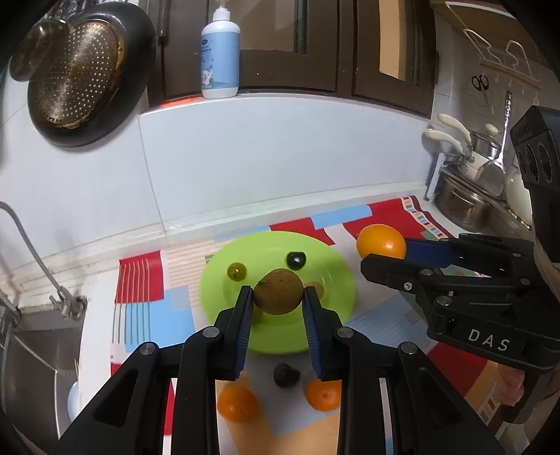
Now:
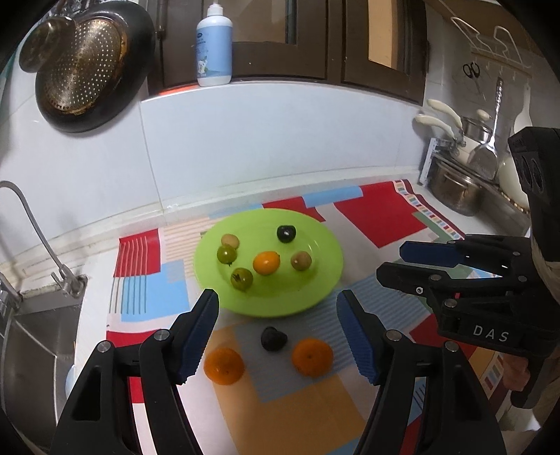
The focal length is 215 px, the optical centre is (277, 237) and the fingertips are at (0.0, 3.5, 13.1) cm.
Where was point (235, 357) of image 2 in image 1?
[248, 395]
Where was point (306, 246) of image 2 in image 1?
[316, 273]
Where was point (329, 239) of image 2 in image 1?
[339, 264]
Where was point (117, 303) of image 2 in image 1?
[120, 332]
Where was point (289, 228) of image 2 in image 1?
[299, 254]
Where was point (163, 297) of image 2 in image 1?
[168, 327]
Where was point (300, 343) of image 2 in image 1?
[314, 380]
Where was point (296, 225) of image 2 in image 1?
[306, 251]
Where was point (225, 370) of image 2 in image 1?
[239, 409]
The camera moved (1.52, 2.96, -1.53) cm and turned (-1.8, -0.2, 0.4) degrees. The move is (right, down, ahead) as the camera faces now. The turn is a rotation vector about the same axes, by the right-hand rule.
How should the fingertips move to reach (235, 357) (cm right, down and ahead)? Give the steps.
Same point in image 1: (248, 395)
Lens distortion: too large to triangulate
Estimated depth ~ 18.0 cm
Right of the camera ~ -4.0 cm
Down from the camera ~ 11.4 cm
From the fingertips = (right, down, depth) - fingertips = (-4.0, 11.4, 18.0) - (0.0, 3.5, 13.1) = (-4.0, 7.9, 4.9) cm
Is that point where the fingertips would close? no
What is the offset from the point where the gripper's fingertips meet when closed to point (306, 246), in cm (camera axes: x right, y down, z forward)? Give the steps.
Same point in image 1: (316, 273)
Lens distortion: small
Without the rotation = (316, 273) rotated by (1.8, 0.2, -0.4) degrees = (317, 266)
Shift in y = 266 - 246 = 20 px
Pixels from centre = 266 - 237 = 29 px
Depth = (focal length * move down - pixels from centre * move ahead) / shift = (215 * 2.96 - 29 * (-1.53)) / 20 = (636.4 - (-44.37)) / 20 = 680.77 / 20 = 34.0 cm
Right of the camera = (x - centre x) * depth / focal length = (306 - 277) * 34.0 / 215 = 4.6 cm
Down from the camera = (y - centre y) * depth / focal length = (246 - 237) * 34.0 / 215 = 1.4 cm
From the fingertips = (right, down, depth) - fingertips = (4.6, 1.4, 34.0) - (0.0, 3.5, 13.1) = (4.6, -2.1, 20.9) cm
Is that point where the fingertips would close? no
